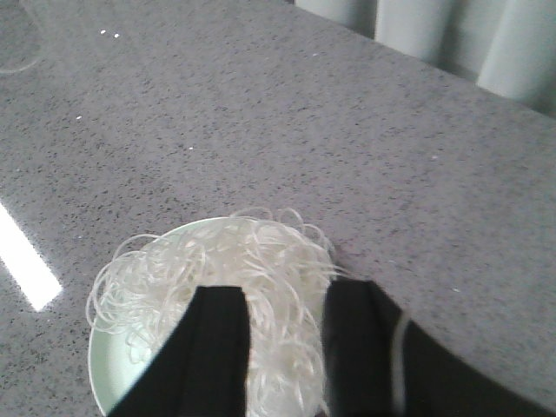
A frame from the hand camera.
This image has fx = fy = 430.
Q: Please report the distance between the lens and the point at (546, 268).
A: 32.6 cm.
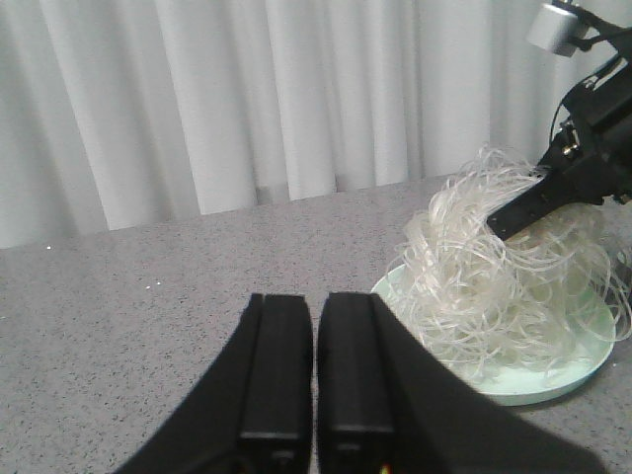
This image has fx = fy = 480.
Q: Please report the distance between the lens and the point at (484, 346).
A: 35.3 cm.
